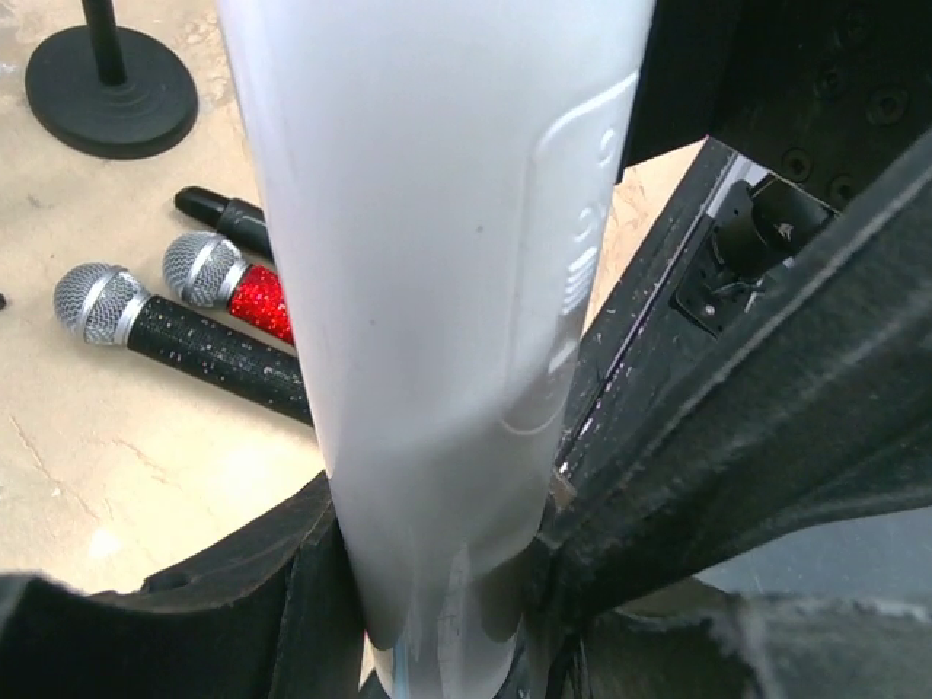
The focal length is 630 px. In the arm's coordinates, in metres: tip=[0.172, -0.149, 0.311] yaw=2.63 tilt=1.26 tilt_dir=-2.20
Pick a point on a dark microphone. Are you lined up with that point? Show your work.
Dark microphone: at (111, 312)
Where the gripper would land if lowered straight down: (450, 456)
Gap right in the image ≈ -0.138 m
Gap up in the image ≈ 0.131 m
Image right, in the arm's axes = (cos(yaw), sin(yaw)) = (cos(2.63), sin(2.63)) = (-0.872, 0.490)
Image up, in the arm's axes = (-sin(yaw), cos(yaw)) = (-0.490, -0.872)
Move = gap right * image right + gap up * image up = -0.138 * (-0.872, 0.490) + 0.131 * (-0.490, -0.872) = (0.056, -0.182) m
New position = tip + move = (0.172, -0.149) + (0.056, -0.182) = (0.228, -0.331) m
Distance to move = sqrt(0.056^2 + (-0.182)^2) = 0.190 m
Lined up (within 0.02 m)? 0.190 >= 0.02, so no
